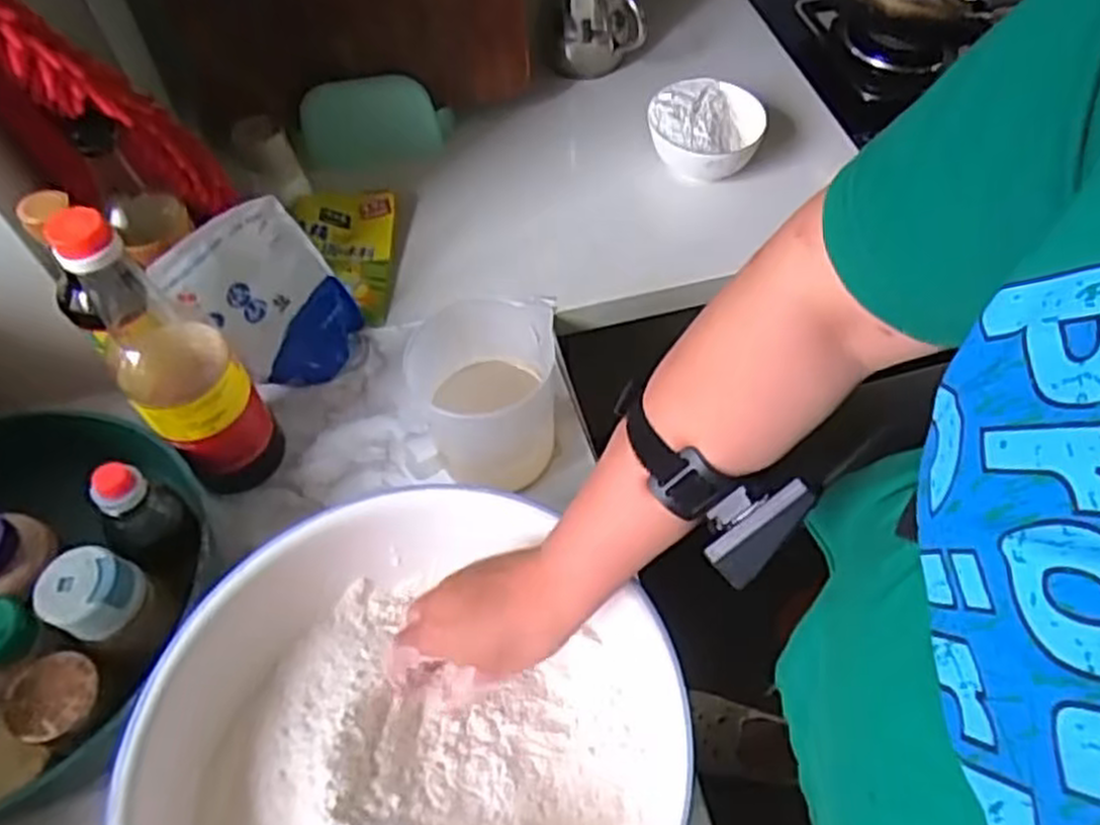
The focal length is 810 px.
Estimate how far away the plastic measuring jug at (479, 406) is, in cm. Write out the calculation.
Opposite edges: (479, 298), (480, 487)
Actual size ≈ 15.4 cm
Apparent size = √((480 − 479)² + (487 − 298)²) = 189 px
Depth = focal length × actual size / apparent size = 810 × 15.4 / 189 = 66.0 cm
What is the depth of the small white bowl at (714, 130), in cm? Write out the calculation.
Opposite edges: (647, 127), (767, 127)
Actual size ≈ 13.9 cm
Apparent size = 767 − 647 = 120 px
Depth = focal length × actual size / apparent size = 810 × 13.9 / 120 = 93.8 cm
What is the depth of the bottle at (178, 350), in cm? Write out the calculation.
Opposite edges: (63, 207), (261, 483)
Actual size ≈ 24.5 cm
Apparent size = √((261 − 63)² + (483 − 207)²) = 340 px
Depth = focal length × actual size / apparent size = 810 × 24.5 / 340 = 58.4 cm
